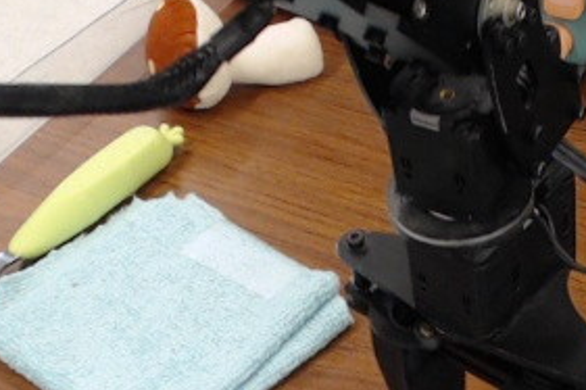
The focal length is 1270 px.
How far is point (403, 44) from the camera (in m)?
0.27
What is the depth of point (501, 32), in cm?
27.7
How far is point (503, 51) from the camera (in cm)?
28.1
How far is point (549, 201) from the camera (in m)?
0.35
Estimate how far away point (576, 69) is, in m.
0.32
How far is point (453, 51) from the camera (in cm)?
26.9
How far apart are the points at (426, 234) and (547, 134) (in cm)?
4.0
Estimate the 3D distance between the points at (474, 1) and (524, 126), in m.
0.04
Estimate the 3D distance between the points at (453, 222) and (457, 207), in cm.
0.6
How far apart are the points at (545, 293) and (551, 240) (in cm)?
1.7
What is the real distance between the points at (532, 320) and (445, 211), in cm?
5.2
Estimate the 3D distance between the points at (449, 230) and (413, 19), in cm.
8.5
